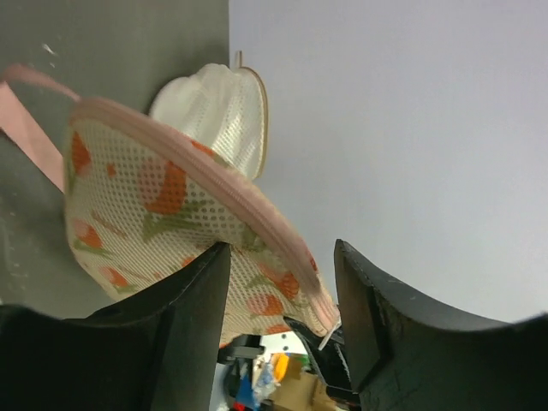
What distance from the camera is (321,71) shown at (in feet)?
1.869

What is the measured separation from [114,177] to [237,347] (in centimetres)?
34.8

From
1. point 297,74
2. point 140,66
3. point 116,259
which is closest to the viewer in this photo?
point 116,259

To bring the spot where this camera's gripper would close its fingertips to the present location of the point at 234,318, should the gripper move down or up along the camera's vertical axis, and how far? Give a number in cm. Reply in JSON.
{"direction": "down", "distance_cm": 4.8}

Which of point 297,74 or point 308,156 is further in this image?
point 308,156

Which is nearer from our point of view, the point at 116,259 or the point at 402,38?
the point at 116,259

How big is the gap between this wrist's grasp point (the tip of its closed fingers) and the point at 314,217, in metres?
0.577

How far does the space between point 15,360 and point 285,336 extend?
0.471 meters

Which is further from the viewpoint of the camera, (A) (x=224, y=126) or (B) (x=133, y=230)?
(A) (x=224, y=126)

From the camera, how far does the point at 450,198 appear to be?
601 millimetres

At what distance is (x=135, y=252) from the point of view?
176 mm

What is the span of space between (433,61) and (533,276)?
43.9 centimetres

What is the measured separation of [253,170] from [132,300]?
36.9 cm

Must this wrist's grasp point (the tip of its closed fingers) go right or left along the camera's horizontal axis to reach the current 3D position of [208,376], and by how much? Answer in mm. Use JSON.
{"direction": "left", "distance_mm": 23}

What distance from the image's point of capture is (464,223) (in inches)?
24.23

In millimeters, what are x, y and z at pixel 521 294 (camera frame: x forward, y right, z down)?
(646, 476, 174)

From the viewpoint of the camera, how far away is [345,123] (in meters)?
0.600

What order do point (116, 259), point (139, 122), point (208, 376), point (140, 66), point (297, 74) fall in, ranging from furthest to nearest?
point (297, 74), point (140, 66), point (116, 259), point (139, 122), point (208, 376)

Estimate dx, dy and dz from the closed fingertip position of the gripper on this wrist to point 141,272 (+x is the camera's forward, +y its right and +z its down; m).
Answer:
(0.039, -0.078, 0.019)

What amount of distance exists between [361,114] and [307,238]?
0.300 metres

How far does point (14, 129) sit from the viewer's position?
24.7 cm

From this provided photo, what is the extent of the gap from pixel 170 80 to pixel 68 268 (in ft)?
0.807

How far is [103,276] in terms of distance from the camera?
0.220 meters

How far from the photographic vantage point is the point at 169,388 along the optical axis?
0.073m

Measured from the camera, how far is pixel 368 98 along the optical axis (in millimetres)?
567

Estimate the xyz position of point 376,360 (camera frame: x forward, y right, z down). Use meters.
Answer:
(0.079, 0.023, 0.037)

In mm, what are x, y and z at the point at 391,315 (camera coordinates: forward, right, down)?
(70, 24, 23)
